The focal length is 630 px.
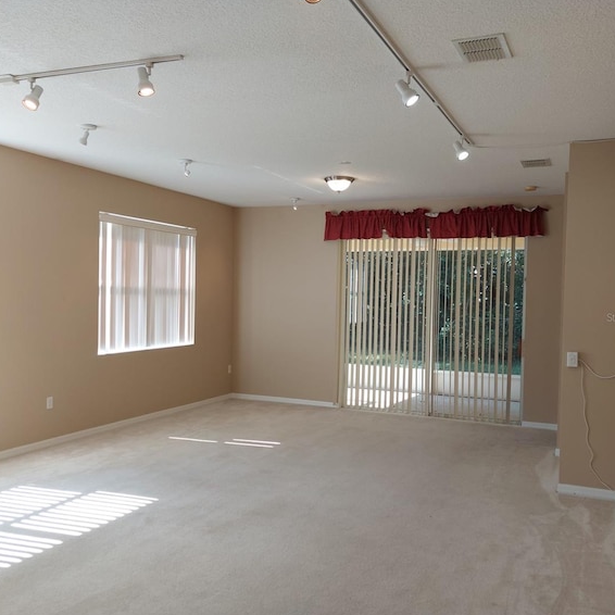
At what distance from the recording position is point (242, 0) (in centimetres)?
258

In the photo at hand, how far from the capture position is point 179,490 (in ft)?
14.9

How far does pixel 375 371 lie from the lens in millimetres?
7939

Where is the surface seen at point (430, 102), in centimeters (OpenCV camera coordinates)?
(75, -125, 385)

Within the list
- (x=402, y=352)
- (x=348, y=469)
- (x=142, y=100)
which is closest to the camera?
(x=142, y=100)

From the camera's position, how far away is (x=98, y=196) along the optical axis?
628 centimetres

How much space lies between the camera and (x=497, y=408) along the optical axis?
7303 millimetres

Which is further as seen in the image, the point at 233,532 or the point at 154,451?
the point at 154,451

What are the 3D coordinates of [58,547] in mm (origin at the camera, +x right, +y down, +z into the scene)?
(-1403, 1348, 3504)

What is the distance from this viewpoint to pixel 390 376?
25.7 feet

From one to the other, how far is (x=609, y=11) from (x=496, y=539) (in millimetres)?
2831

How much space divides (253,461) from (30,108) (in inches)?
129

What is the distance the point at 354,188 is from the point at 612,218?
3.05 metres

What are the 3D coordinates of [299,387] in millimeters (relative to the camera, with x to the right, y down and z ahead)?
(-109, 1069, 8367)

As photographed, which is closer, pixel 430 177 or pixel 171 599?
pixel 171 599

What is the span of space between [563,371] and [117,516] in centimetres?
333

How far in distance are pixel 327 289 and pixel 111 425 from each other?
3208 millimetres

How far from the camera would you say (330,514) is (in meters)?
4.10

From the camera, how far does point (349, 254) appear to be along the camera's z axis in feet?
26.5

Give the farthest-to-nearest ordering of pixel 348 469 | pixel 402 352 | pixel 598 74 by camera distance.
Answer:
pixel 402 352 → pixel 348 469 → pixel 598 74

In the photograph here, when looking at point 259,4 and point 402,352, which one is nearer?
point 259,4

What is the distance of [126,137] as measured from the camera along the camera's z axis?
4.87 m

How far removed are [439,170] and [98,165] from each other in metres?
3.24
